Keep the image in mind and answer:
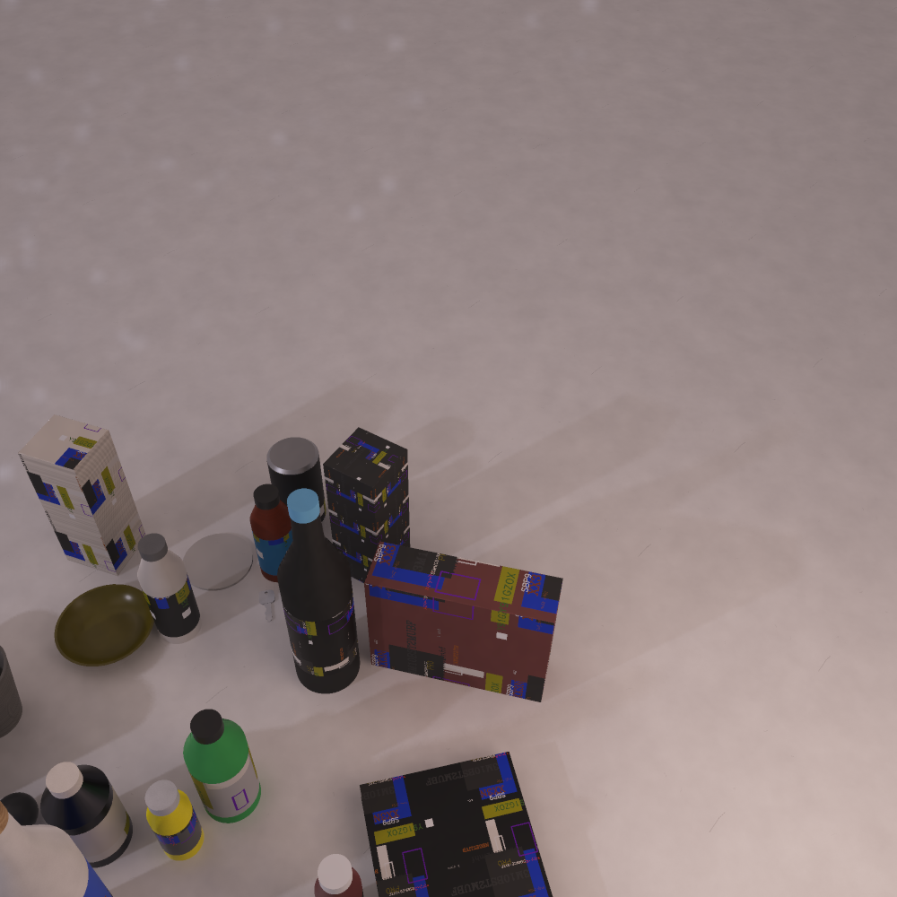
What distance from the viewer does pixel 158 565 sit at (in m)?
1.030

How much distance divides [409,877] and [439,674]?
23.7 cm

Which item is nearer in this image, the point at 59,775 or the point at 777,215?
the point at 59,775

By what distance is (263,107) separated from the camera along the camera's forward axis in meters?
2.091

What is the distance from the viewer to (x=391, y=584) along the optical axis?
0.985m

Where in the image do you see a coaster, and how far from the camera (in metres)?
[218, 561], 1.203 metres

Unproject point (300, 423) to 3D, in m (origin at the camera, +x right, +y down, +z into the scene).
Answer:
(-0.221, -0.037, 1.388)

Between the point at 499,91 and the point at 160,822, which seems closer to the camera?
the point at 160,822

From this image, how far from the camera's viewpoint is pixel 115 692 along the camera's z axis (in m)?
1.077

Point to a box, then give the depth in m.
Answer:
[461, 620], 0.992 m

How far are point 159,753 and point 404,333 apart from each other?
0.779 metres

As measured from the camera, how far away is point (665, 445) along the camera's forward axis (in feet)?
4.483

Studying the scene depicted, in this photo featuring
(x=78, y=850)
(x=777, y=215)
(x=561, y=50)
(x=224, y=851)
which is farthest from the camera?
(x=561, y=50)

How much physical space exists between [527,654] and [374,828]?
0.238 metres

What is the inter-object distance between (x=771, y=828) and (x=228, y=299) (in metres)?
1.157

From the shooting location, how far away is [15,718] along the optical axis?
1.039 metres

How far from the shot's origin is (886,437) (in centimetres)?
138.4

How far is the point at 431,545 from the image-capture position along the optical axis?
123.1 centimetres

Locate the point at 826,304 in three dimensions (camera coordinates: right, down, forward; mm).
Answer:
(656, -250, 1609)
